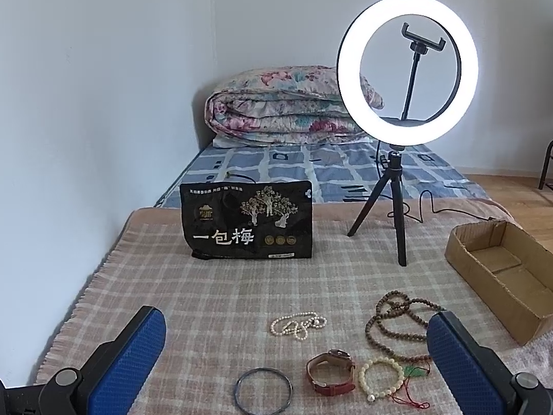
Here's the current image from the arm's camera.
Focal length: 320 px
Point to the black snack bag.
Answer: (248, 221)
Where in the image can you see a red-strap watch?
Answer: (331, 373)
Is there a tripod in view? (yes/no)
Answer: yes
